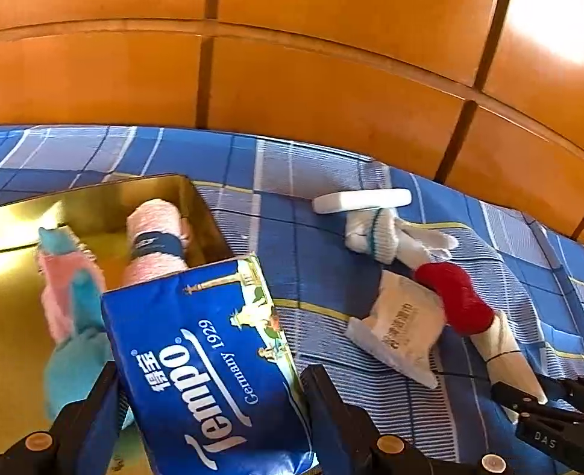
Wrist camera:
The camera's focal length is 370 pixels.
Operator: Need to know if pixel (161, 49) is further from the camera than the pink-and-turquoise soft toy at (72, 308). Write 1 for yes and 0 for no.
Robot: 1
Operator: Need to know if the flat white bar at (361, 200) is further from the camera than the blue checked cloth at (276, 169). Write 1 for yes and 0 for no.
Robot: 0
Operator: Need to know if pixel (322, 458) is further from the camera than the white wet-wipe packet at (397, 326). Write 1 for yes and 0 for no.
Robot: 0
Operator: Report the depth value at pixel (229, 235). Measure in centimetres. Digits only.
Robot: 34.3
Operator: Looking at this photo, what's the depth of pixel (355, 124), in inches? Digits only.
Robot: 20.2
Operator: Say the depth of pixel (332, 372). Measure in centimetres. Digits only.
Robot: 25.8
